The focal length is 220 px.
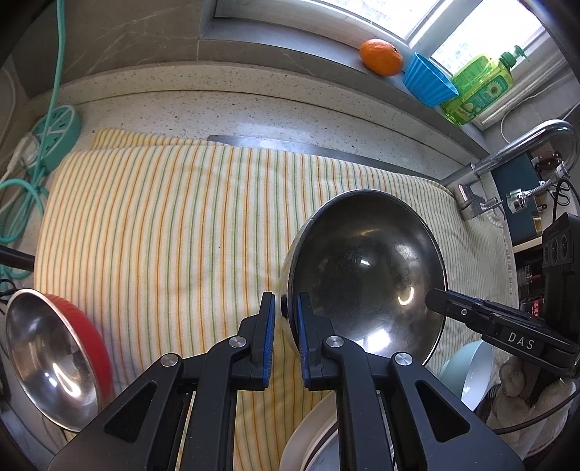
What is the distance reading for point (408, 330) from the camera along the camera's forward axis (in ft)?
0.503

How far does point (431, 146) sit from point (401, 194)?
27.3 centimetres

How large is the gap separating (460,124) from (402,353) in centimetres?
55.0

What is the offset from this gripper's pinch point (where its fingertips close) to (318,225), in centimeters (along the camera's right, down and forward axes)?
(2.1, -4.5, 1.7)

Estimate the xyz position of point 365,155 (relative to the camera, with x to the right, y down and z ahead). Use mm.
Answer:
(124, -134, 314)

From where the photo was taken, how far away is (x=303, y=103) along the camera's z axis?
308mm

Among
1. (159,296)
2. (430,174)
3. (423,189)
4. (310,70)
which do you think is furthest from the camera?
(430,174)

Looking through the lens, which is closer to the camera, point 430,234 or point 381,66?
point 430,234

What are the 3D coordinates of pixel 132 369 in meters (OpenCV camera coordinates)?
(-0.126, 0.106, 0.127)

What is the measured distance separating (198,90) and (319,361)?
1.164ft

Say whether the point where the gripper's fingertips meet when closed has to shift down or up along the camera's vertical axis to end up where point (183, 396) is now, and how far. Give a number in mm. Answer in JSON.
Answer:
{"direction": "down", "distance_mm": 21}

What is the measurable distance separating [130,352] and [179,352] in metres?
0.045

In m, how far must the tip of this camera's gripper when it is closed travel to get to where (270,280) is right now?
0.053

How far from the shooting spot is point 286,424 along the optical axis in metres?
0.152

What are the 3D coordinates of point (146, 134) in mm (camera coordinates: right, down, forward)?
(-171, -130, 210)

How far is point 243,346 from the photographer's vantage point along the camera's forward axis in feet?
0.244

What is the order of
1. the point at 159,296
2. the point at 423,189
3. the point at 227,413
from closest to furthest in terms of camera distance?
1. the point at 227,413
2. the point at 159,296
3. the point at 423,189

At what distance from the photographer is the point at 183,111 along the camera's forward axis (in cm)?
24.1

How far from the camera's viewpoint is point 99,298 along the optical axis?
0.435 ft

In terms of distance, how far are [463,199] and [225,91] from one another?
1.401 ft

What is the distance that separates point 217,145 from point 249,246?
5.30 inches

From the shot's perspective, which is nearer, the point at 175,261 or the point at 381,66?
the point at 175,261

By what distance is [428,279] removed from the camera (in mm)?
160

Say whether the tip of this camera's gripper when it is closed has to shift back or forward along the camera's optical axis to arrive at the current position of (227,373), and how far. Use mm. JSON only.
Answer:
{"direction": "back", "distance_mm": 70}

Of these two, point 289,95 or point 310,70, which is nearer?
point 310,70

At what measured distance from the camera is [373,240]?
168 mm

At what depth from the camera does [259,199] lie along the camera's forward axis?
0.662ft
